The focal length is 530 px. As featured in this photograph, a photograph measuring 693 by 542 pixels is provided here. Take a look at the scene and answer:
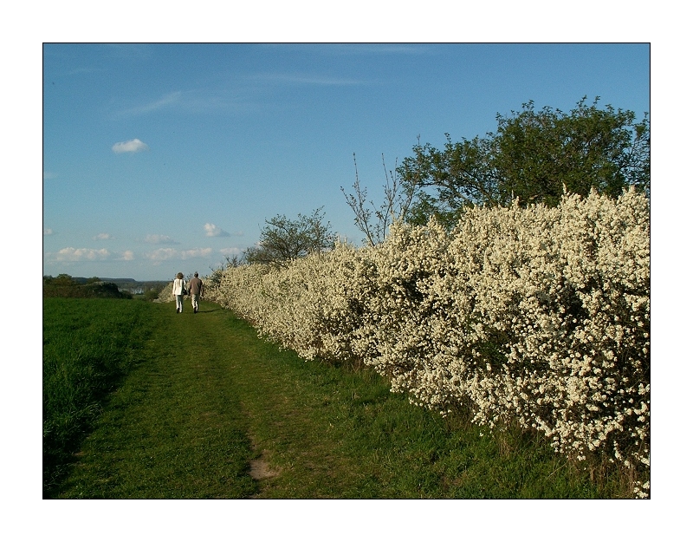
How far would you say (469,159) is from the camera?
81.7ft

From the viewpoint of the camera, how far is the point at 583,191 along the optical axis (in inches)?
770

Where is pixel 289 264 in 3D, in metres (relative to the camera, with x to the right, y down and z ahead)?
(-2.22, -0.24, 20.61)

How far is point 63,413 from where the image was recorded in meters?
8.25

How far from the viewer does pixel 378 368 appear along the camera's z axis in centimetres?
878

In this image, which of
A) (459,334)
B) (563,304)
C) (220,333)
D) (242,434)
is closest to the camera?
(563,304)

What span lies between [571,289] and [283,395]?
616cm

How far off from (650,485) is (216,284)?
3655 cm

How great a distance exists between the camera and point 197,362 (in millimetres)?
13469

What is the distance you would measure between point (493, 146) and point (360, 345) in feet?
61.5

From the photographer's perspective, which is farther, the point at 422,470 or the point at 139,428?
the point at 139,428

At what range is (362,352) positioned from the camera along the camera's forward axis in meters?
9.38

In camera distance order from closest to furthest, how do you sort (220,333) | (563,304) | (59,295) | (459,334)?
(563,304) → (459,334) → (59,295) → (220,333)

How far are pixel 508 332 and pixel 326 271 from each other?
23.0ft

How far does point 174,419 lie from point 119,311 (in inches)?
692

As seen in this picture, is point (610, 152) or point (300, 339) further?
point (610, 152)

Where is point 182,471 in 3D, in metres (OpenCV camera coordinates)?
(-1.98, 2.42, 6.37)

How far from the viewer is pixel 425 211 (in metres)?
25.1

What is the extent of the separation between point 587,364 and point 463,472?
6.65 feet

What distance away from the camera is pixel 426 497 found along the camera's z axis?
550 centimetres

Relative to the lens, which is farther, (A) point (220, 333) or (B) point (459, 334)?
(A) point (220, 333)

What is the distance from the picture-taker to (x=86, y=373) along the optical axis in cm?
1075

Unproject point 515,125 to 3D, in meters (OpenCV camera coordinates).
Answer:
(7.75, -6.66, 24.12)
